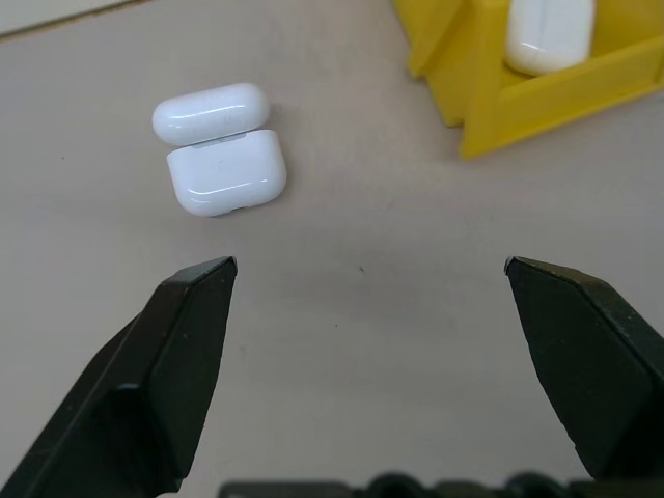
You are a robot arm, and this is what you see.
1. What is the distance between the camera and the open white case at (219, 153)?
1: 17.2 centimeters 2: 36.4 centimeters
1
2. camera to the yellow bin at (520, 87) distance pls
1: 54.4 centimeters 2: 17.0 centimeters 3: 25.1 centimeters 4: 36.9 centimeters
2
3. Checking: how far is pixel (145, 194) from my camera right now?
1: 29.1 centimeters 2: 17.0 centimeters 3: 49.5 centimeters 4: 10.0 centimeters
2
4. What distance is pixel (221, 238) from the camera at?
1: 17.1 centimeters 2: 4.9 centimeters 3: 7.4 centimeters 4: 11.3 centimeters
1
